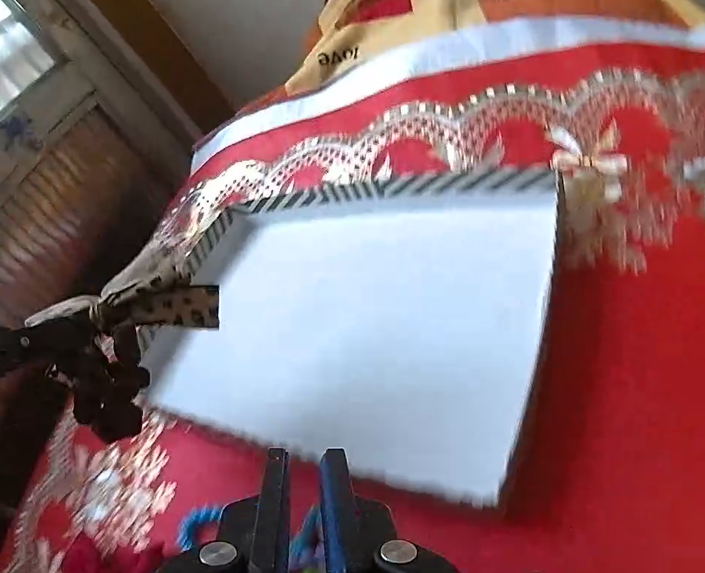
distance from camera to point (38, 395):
51 cm
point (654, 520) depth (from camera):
16 cm
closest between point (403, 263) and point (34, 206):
Point (403, 263)
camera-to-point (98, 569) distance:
23 cm
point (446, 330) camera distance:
28 cm
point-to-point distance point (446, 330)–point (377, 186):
15 cm
